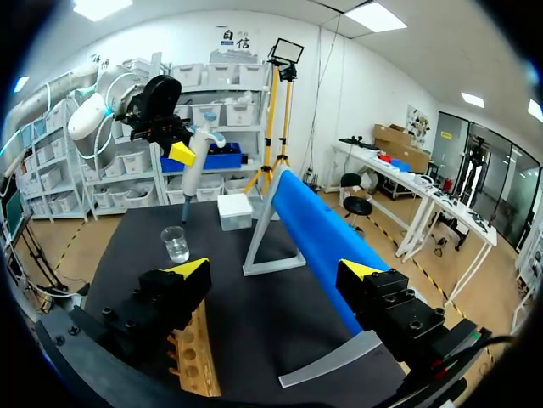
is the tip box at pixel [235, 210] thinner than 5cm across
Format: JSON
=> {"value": false}
